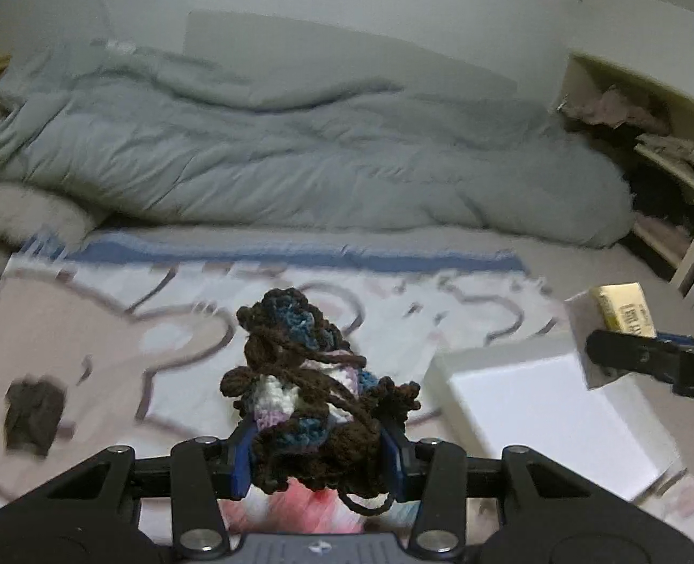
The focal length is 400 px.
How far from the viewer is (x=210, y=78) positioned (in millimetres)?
914

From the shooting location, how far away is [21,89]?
0.477 m

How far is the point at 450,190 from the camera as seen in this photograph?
2.922 feet

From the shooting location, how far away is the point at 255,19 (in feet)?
3.185

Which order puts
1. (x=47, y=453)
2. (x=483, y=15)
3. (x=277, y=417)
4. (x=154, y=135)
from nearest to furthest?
(x=277, y=417), (x=47, y=453), (x=154, y=135), (x=483, y=15)

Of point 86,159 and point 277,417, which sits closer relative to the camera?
point 277,417

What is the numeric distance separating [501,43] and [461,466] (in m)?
1.567

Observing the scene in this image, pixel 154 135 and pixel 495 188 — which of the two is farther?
pixel 495 188

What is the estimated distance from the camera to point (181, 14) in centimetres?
89.0

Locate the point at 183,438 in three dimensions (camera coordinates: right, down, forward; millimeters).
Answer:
(-161, 152, 349)

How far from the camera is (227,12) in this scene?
3.062 ft

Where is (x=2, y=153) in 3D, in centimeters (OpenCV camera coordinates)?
(-52.2, -22.5, 42.5)

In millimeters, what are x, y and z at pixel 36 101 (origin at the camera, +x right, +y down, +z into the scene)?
(-494, -321, 460)

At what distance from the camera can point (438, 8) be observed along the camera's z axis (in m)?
1.093

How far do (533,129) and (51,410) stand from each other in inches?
56.90

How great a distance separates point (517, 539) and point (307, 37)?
1.277m

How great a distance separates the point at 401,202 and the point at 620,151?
109.5cm

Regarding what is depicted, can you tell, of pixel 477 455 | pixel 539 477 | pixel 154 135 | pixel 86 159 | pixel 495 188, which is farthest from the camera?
pixel 495 188

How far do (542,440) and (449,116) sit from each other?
948 mm

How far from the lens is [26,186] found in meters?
0.494

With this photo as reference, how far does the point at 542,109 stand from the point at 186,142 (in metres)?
1.191

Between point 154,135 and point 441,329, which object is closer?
point 441,329

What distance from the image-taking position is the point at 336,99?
1039 millimetres
